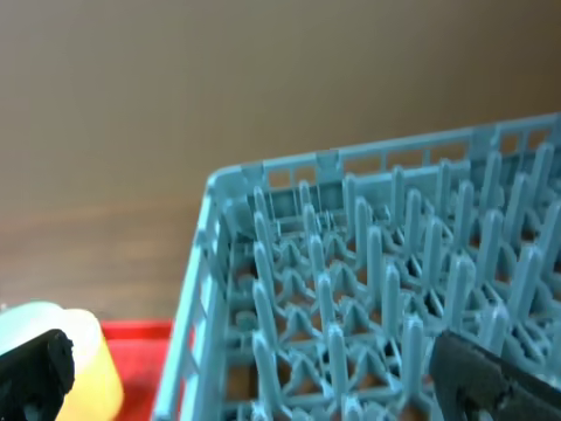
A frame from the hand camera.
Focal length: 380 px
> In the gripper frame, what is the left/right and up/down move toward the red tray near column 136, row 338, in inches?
4.9 inches left; 8.8 inches down
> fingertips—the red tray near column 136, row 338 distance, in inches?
13.8 inches
